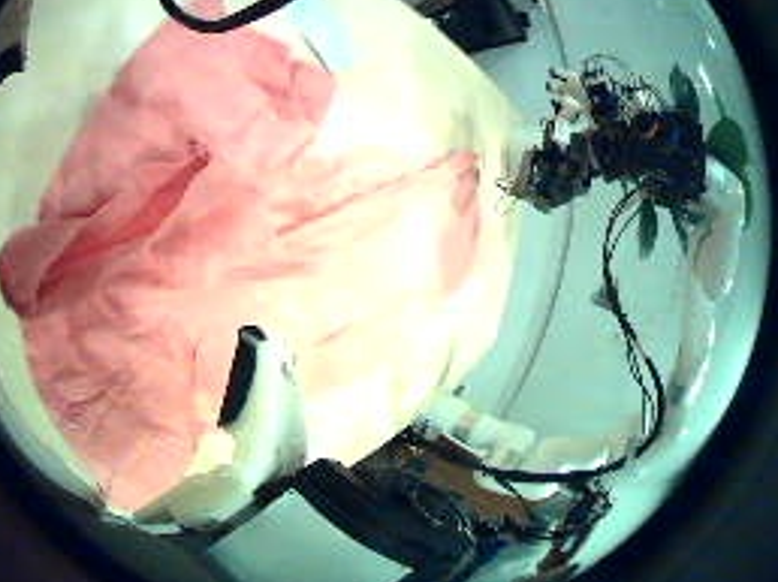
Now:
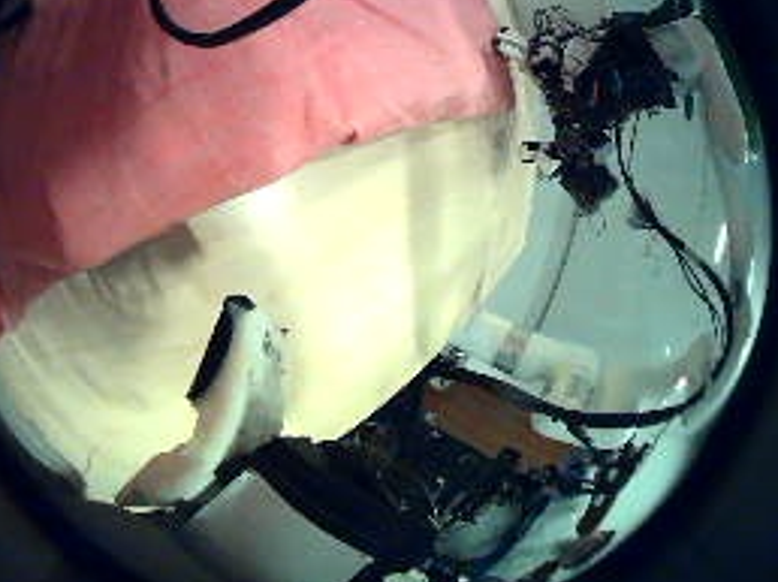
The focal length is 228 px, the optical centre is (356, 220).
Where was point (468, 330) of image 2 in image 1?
[435, 407]
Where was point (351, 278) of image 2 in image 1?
[364, 389]
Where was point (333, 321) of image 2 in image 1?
[352, 407]
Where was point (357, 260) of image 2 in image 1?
[368, 381]
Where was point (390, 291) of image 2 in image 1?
[382, 391]
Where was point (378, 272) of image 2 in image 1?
[377, 384]
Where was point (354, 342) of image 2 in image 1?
[359, 416]
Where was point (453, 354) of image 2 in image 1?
[423, 423]
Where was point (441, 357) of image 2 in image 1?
[411, 428]
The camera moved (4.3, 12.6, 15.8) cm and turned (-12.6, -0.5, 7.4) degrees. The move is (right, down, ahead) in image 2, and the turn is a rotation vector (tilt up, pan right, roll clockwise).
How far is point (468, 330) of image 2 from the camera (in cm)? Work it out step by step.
Same point in image 1: (435, 407)
Lens distortion: too large to triangulate
Estimated depth ≈ 38.4 cm
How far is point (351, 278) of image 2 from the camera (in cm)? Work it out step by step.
Same point in image 1: (364, 389)
Lens distortion: too large to triangulate
Estimated depth ≈ 15.8 cm
